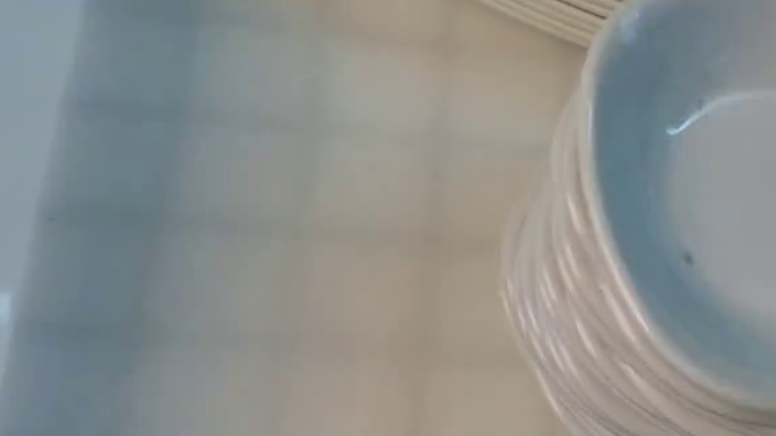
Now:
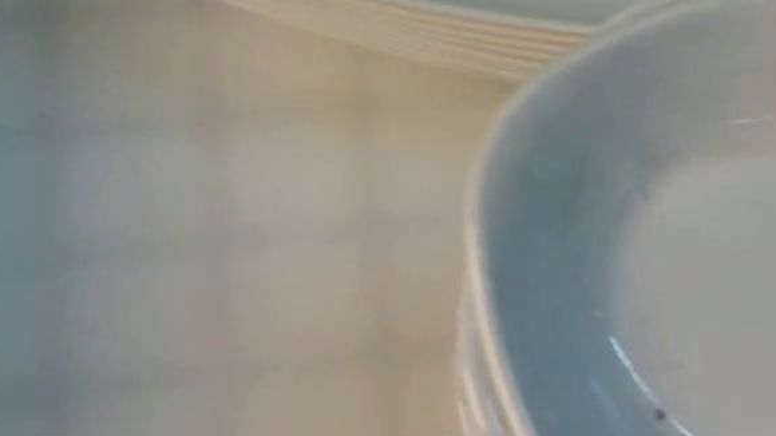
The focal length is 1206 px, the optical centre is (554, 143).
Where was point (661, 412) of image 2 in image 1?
[690, 257]
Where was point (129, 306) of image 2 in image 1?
[228, 163]
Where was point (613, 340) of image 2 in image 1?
[664, 201]
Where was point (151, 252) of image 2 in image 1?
[254, 124]
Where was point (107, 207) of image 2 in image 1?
[224, 82]
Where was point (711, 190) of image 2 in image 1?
[751, 110]
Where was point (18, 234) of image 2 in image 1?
[147, 87]
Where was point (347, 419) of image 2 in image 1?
[390, 288]
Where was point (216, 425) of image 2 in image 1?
[282, 271]
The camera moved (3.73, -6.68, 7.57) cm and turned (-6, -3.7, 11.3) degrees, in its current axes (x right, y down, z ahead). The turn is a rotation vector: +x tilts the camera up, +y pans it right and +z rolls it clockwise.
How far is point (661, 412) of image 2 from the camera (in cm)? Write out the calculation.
Match in image 1: (690, 257)
Lens distortion: small
With the camera's turn undone = (690, 257) rotated by (6, 3.7, -11.3) degrees = (776, 95)
Parallax in y = 95 - 412 = -317 px
Pixels from centre = 95 - 143 = -48 px
Depth = (focal length * move down - pixels from centre * move ahead) / parallax = (1206 * (-6.68) - (-48) * 7.57) / (-317) = (-8056.08 - (-363.36)) / (-317) = -7692.72 / (-317) = 24.3 cm
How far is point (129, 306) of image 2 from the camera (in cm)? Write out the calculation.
Match in image 1: (228, 163)
Lens distortion: small
With the camera's turn undone = (228, 163) rotated by (6, 3.7, -11.3) degrees = (307, 93)
Parallax in y = 93 - 306 = -213 px
Pixels from centre = 93 - 143 = -50 px
Depth = (focal length * move down - pixels from centre * move ahead) / parallax = (1206 * (-6.68) - (-50) * 7.57) / (-213) = (-8056.08 - (-378.5)) / (-213) = -7677.58 / (-213) = 36.0 cm
